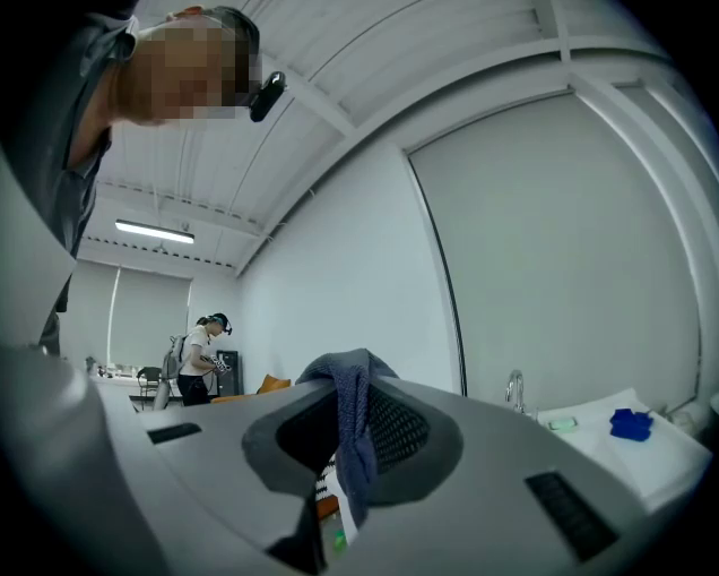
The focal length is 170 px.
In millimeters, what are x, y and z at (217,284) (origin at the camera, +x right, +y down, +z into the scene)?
(-3005, -80, 3026)

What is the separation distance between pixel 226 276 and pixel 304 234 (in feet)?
9.245

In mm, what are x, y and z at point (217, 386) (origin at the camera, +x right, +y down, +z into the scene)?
(-2465, 1700, 2214)

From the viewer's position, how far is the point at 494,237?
2.398ft

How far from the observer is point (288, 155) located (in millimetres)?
1359

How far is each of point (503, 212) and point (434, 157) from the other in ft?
2.145

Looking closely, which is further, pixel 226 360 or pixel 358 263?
pixel 226 360

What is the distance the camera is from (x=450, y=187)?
0.916 meters

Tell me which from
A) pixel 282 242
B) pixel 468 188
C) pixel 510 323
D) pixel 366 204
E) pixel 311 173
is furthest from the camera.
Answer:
pixel 282 242

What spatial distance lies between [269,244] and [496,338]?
272.8 cm

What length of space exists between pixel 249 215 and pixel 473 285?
2.637 m

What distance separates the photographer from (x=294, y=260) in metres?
1.704

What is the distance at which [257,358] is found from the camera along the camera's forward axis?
2108 mm

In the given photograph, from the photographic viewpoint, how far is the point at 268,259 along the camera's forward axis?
7.403 feet

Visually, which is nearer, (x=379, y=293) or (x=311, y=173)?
(x=379, y=293)

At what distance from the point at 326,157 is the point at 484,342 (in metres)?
1.757

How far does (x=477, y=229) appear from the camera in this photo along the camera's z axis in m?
0.792

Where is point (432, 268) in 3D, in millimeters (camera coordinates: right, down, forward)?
(344, -91, 770)

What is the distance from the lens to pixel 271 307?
1.919 meters

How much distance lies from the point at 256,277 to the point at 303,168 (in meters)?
1.844

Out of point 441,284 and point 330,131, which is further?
point 330,131

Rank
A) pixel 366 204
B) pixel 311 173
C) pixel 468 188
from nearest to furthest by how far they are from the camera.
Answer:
pixel 468 188, pixel 366 204, pixel 311 173

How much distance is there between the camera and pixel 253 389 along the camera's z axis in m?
2.139
